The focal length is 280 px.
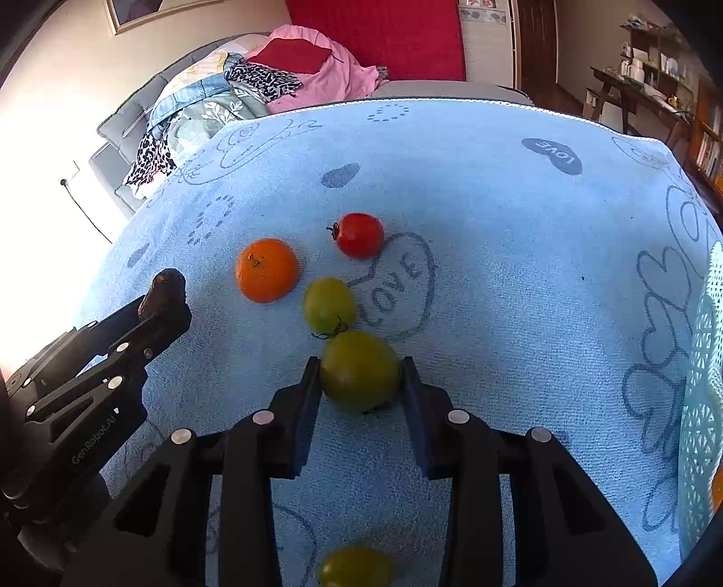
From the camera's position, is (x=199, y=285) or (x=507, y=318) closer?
(x=507, y=318)

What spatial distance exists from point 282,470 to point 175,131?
1.12m

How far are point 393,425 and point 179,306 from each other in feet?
0.41

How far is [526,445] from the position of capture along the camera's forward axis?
0.207 ft

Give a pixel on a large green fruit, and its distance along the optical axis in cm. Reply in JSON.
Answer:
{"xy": [360, 370], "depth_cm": 10.6}

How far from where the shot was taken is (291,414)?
8.1 cm

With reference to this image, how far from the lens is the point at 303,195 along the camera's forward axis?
0.719ft

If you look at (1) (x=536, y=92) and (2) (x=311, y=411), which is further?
(1) (x=536, y=92)

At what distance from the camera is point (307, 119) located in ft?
1.08

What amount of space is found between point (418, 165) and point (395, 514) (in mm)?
243

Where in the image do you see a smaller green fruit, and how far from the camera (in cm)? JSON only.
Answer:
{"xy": [329, 305], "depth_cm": 13.1}

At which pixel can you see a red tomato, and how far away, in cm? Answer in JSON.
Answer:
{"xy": [359, 235], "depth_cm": 15.8}

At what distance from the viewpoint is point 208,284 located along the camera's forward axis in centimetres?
18.5

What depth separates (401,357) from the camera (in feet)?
0.44

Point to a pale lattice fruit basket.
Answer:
(702, 406)

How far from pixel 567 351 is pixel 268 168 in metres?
0.30

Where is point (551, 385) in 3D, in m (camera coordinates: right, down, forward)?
(0.094, 0.043, 0.107)

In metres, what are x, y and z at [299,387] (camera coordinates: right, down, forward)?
(-0.021, 0.034, 0.097)

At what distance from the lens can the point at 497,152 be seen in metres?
0.21

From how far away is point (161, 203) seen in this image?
288mm

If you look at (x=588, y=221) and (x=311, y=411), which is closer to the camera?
(x=311, y=411)
